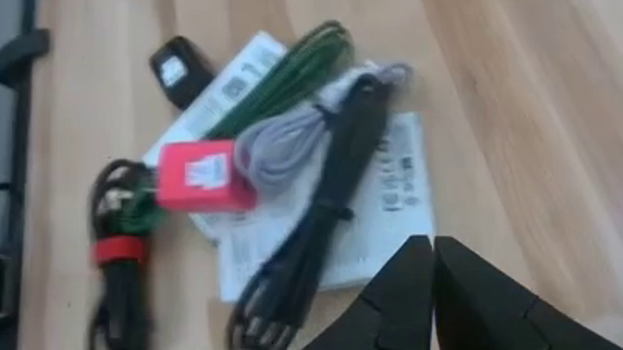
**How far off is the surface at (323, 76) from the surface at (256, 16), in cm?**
It comes to 10.1 centimeters.

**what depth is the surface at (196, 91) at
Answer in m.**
It's 0.334 meters away.

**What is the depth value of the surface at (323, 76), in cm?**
Close to 29.4 centimeters.

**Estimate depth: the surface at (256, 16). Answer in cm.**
The surface at (256, 16) sits about 36.5 centimeters away.

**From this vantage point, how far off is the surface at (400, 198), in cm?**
It's 24.7 centimeters away.

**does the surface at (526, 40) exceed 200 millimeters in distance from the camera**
Yep.

